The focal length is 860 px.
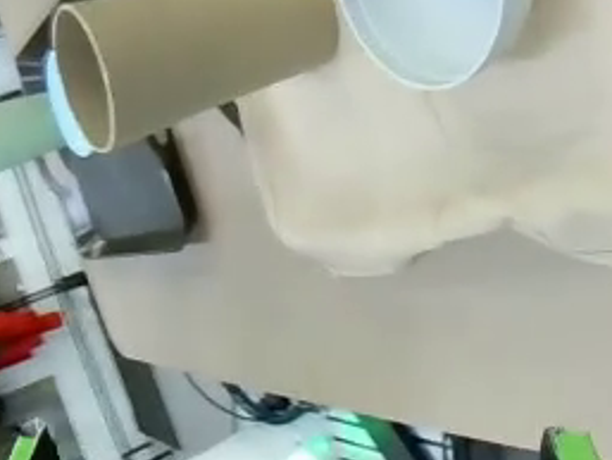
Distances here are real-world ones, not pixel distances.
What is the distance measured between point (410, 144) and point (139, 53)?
16.8 centimetres

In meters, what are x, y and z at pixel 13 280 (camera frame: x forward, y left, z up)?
(4.392, 1.545, -0.270)

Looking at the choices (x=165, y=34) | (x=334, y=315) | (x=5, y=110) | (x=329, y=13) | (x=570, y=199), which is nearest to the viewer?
(x=570, y=199)

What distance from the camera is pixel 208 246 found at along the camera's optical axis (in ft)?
2.72

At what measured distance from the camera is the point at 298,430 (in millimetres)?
1115

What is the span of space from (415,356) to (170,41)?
280 millimetres

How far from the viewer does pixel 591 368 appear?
45.7 centimetres

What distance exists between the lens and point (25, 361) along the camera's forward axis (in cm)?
434.4

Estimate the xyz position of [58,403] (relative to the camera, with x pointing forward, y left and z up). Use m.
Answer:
(4.495, 1.335, -0.947)

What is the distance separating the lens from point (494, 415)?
54.6cm

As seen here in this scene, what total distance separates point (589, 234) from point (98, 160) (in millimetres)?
709

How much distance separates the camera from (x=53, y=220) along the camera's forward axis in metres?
4.52

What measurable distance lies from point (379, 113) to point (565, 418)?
21.5cm

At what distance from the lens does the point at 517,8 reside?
354 millimetres

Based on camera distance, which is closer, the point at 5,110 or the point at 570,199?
the point at 570,199

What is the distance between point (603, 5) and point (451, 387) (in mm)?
301

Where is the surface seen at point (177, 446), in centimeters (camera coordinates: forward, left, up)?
(444.8, 67.5, -114.9)

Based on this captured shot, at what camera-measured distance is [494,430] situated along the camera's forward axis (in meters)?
0.55

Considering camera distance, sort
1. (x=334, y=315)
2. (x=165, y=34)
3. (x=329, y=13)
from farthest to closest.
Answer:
(x=334, y=315)
(x=329, y=13)
(x=165, y=34)

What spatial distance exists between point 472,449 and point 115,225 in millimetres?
494

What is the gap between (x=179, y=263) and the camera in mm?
906

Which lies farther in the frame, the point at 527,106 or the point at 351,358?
the point at 351,358
